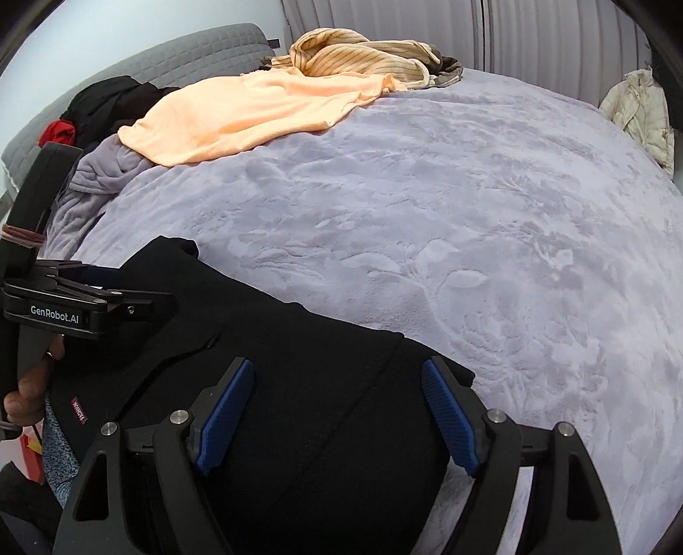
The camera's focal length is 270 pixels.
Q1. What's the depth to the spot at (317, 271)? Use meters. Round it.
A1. 0.19

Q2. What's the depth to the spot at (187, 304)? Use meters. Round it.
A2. 0.17

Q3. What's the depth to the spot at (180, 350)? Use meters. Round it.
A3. 0.14

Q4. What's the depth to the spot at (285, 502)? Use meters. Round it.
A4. 0.07

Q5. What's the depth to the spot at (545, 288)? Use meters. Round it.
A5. 0.15

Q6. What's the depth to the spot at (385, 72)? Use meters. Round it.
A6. 0.61

